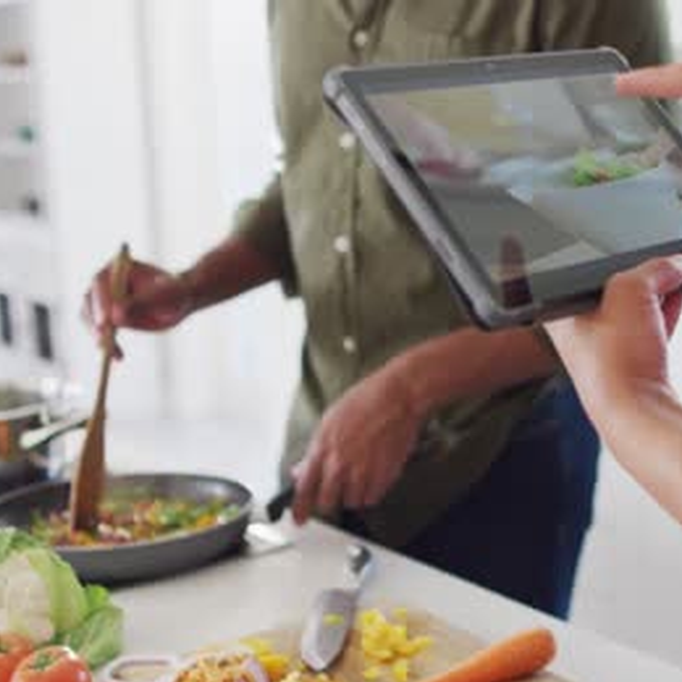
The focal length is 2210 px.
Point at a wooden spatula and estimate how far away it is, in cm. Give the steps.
Pixel: (95, 426)
Opposite edges: (82, 531), (124, 245)
Span in the image = √((124 - 82)² + (531 - 245)²) = 289 px
Physical span ≈ 29.6 cm
Depth = focal length × physical span / span in the image = 2210 × 29.6 / 289 = 226.4 cm
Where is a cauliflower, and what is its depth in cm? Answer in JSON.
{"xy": [19, 599], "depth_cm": 195.3}
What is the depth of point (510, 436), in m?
2.450
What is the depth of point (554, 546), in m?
2.507
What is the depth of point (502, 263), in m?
1.721
